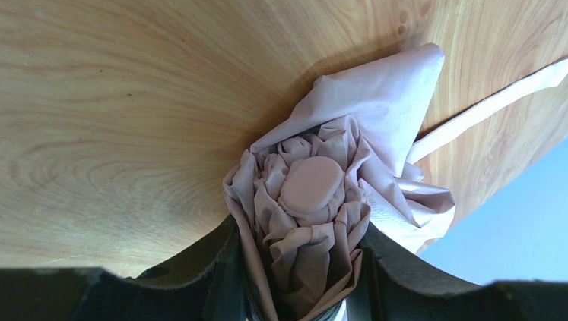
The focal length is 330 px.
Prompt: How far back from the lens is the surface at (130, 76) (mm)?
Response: 80 mm

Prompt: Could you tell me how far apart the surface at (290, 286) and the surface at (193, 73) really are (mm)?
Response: 72 mm

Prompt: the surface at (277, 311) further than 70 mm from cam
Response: Yes

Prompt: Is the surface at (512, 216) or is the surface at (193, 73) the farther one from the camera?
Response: The surface at (512, 216)

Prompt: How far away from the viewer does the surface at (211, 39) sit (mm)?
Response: 84 mm

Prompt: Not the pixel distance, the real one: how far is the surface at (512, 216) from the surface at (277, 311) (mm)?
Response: 778 mm

